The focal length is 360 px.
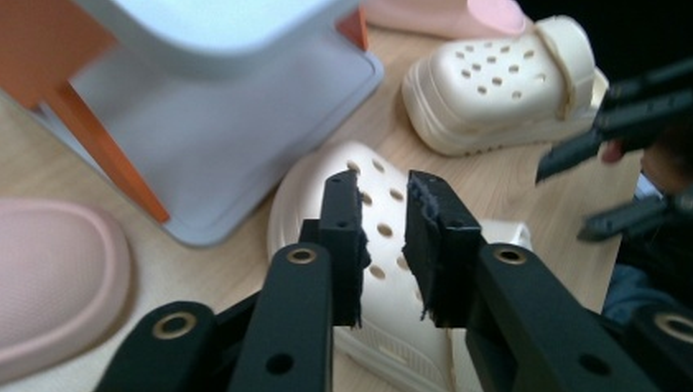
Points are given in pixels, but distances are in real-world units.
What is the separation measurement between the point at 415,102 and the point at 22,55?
0.840 feet

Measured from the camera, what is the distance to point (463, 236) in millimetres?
77

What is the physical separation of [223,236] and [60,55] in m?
0.136

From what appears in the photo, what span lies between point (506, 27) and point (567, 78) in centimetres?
14.9

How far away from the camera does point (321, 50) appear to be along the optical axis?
0.326m

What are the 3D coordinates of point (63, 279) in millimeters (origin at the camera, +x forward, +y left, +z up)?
(176, 141, -41)

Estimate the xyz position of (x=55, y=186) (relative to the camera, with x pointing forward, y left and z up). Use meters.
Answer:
(0.216, 0.177, 0.005)

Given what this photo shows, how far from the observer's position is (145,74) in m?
0.259

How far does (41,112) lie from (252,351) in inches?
9.96

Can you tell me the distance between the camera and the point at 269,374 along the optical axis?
47mm

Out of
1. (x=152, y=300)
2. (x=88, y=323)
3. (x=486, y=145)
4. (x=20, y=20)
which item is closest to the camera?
(x=20, y=20)

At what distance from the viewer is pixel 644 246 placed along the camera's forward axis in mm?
377

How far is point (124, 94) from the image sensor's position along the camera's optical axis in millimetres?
248

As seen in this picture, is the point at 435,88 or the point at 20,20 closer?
the point at 20,20

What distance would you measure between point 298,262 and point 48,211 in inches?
7.41

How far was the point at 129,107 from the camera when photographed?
24.5 centimetres

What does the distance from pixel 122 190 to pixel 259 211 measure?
8.4cm

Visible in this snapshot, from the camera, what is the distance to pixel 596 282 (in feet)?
1.118

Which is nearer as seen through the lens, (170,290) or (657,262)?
(170,290)

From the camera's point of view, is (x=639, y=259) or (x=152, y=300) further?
(x=639, y=259)

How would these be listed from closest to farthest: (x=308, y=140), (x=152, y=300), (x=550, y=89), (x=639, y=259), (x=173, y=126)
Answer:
(x=152, y=300)
(x=173, y=126)
(x=308, y=140)
(x=550, y=89)
(x=639, y=259)

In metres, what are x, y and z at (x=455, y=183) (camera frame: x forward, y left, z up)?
(0.329, -0.100, 0.011)

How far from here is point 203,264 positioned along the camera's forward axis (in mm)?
227
